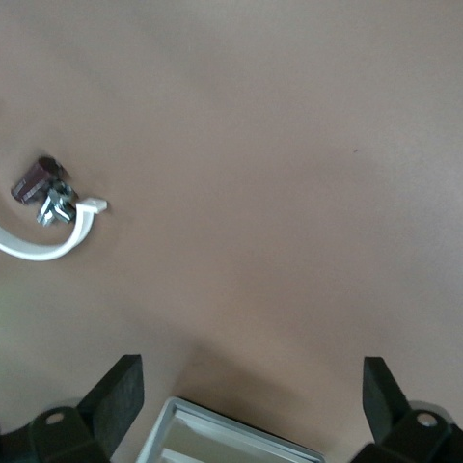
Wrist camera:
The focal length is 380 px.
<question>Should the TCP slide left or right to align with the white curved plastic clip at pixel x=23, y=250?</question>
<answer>left</answer>
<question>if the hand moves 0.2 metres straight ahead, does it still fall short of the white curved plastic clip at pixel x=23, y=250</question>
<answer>yep</answer>
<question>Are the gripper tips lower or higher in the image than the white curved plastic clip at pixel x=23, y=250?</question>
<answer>lower</answer>
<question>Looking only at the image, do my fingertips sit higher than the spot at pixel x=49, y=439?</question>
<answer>yep</answer>
